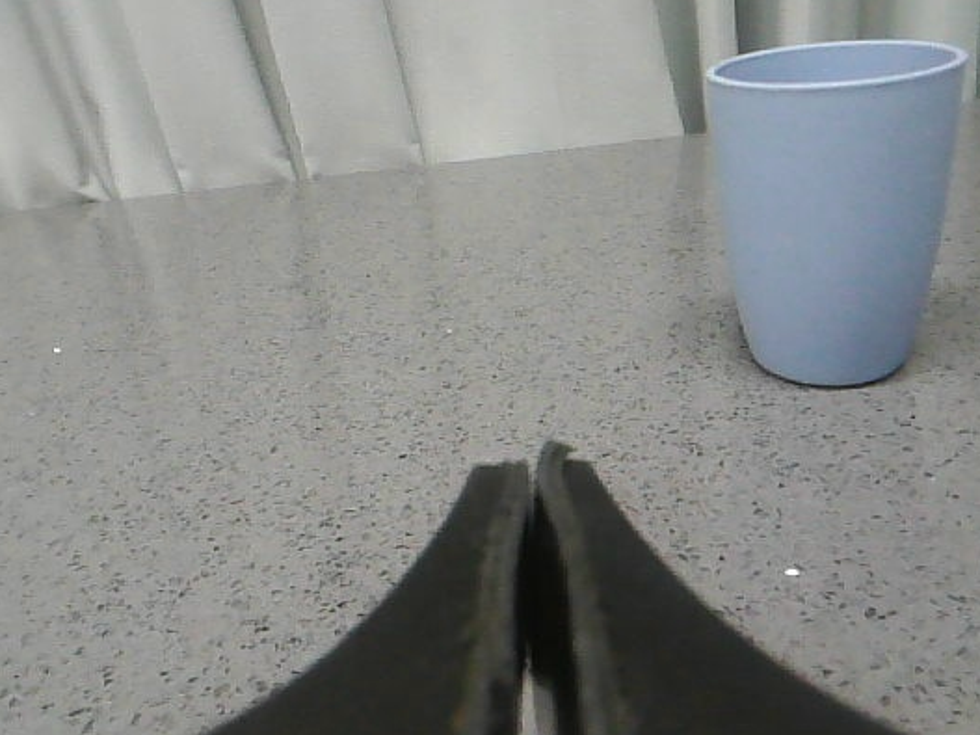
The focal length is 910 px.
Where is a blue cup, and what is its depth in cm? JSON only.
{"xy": [835, 213], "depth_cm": 27.5}
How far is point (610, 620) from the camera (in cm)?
7.9
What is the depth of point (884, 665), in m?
0.200
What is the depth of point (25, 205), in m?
0.683
